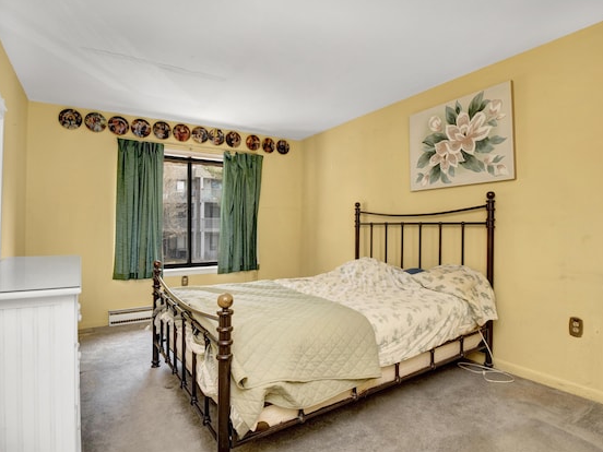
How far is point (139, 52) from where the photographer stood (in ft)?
8.22

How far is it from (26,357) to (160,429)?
38.5 inches

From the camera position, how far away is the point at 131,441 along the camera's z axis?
5.85ft

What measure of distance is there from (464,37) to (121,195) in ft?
12.0

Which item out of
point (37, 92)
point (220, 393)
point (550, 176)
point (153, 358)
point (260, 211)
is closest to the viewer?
point (220, 393)

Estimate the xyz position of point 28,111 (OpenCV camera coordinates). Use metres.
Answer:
(-2.76, -1.16, 3.48)

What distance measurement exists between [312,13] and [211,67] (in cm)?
105

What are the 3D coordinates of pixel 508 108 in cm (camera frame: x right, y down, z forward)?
(158, -90, 248)

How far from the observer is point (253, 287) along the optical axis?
2802mm

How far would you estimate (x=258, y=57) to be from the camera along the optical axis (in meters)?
2.55

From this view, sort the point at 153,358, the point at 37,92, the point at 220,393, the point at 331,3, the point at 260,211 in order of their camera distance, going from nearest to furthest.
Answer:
the point at 220,393 → the point at 331,3 → the point at 153,358 → the point at 37,92 → the point at 260,211

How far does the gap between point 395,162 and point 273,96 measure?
4.64 ft

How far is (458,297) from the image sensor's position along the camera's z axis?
7.94ft

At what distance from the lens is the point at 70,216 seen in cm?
367

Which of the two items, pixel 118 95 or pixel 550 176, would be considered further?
pixel 118 95

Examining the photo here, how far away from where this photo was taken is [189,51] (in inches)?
97.7

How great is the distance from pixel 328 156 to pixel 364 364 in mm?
3132

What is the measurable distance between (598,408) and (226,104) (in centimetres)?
387

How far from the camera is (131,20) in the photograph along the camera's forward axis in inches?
83.4

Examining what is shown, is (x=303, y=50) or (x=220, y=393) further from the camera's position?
(x=303, y=50)

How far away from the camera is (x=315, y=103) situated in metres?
3.49

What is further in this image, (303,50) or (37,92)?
(37,92)

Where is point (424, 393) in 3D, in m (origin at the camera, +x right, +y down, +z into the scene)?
(0.85, 1.15, 2.24)
